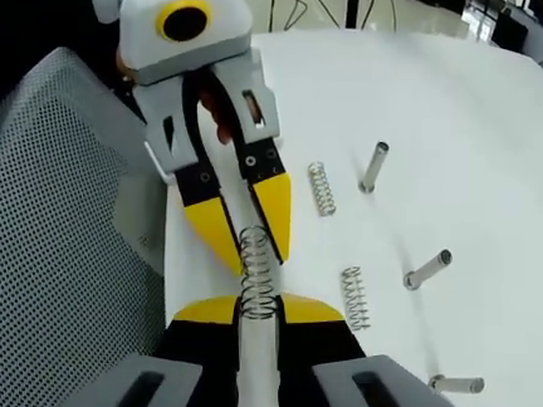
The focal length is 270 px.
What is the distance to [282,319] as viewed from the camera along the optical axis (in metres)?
0.091

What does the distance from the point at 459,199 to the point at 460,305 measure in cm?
12.0

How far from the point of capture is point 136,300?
8.26 inches

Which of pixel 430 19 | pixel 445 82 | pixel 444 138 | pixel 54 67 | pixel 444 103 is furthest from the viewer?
pixel 430 19

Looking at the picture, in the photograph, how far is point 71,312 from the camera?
5.70 inches

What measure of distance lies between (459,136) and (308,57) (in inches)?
10.82

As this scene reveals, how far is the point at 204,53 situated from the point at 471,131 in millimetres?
383

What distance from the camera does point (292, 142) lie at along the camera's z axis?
0.293 m

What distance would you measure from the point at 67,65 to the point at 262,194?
0.210 metres

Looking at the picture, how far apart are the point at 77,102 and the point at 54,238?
124mm

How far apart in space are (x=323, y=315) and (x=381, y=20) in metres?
3.333

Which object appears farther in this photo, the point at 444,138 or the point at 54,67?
the point at 444,138

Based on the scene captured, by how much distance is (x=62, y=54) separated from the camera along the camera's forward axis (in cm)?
15.2

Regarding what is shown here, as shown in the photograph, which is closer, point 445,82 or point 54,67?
point 54,67

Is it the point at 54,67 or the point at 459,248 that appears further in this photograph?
the point at 459,248

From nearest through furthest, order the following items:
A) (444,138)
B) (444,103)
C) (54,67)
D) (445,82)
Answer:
1. (54,67)
2. (444,138)
3. (444,103)
4. (445,82)

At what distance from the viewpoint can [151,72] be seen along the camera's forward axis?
0.418ft

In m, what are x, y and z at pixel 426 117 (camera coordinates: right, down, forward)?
(0.223, -0.115, 0.317)

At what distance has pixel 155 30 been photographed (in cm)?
9.9

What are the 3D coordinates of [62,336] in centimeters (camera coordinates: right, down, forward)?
(-14.6, 10.2, 13.0)

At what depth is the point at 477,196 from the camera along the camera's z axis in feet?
0.808

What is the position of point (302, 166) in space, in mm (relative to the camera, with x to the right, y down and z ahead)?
(32, -38, 275)

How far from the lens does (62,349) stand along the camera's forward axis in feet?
0.409
